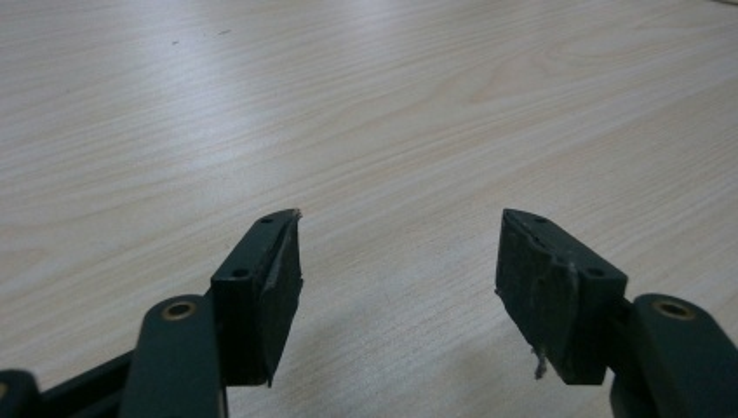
Between the surface at (415, 87) and the surface at (571, 23), the object deeper in the scene is the surface at (571, 23).
The surface at (691, 89) sits 211mm from the camera.
Of the two, the surface at (46, 46) and the surface at (73, 366), the farther is the surface at (46, 46).
Straight-line distance, the surface at (571, 23) to the surface at (691, 89): 100mm.
The real-world distance between the surface at (201, 112) and the surface at (46, 46) is approximately 163mm.
Looking through the camera, the surface at (543, 115) is about 196mm away.
In the real scene, the surface at (543, 115) and the surface at (415, 87) are separated by 71mm, point to point.
In this image, the depth of the surface at (201, 112) is roughly 204mm.
